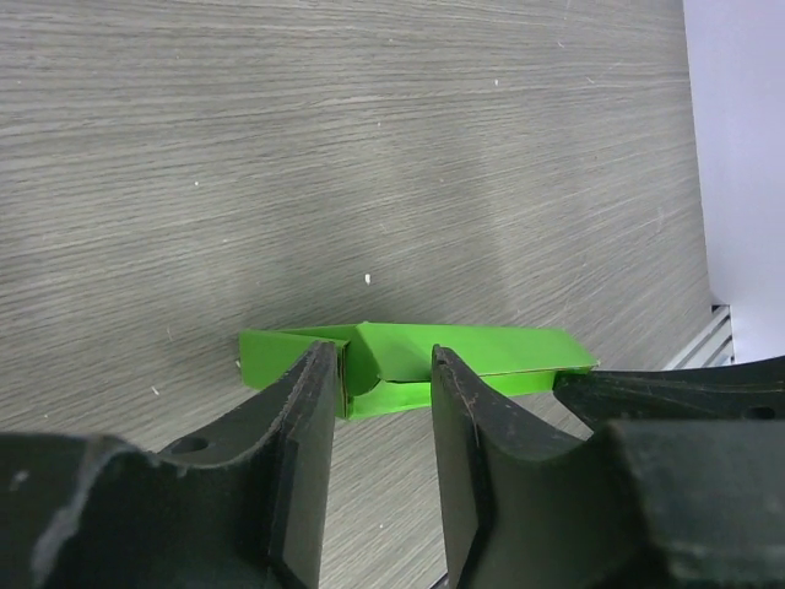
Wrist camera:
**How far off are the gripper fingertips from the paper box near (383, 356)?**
0.6 cm

